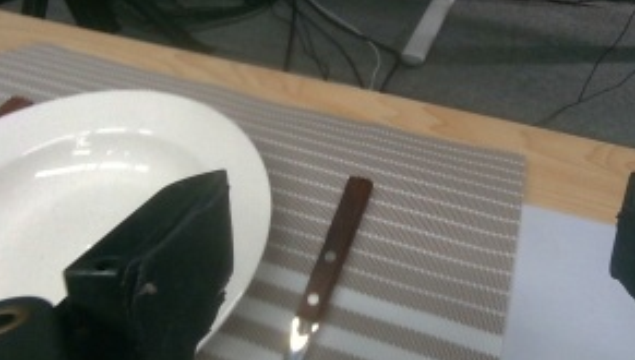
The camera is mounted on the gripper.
What is the depth value of the spot at pixel [60, 134]? Report lengths in inches. Digits only.

12.5

Estimate the distance from the camera to the spot at pixel [400, 27]. Report lengths in inches. Digits only.

60.5

What depth would a depth sensor at the camera report for the fork at [317, 317]? Report lengths in inches. Digits only.

9.9

Give me the range from the camera to the spot at pixel [339, 29]. Report lengths in inches. Digits only.

60.7

If I'm looking through this camera, how far away is the spot at pixel [570, 217]? Report lengths in inches. Digits only.

11.1

how far is the spot at pixel [400, 27] from the fork at [317, 317] in real life
Report lengths in inches. Digits only.

56.6

